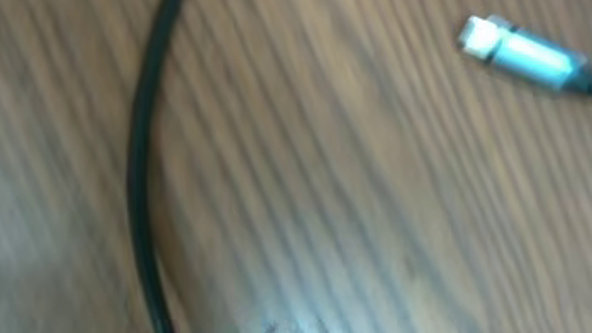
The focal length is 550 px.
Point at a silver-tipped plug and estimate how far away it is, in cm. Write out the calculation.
Location: (514, 51)
Endpoints: (464, 27), (572, 77)
Apparent size = √((572 − 464)² + (77 − 27)²) = 119 px
Real size ≈ 3.4 cm
Distance from the camera = focal length × real size / apparent size = 550 × 3.4 / 119 = 15.7 cm
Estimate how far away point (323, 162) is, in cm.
14.1
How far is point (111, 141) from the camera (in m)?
0.132
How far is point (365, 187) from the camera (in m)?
0.144
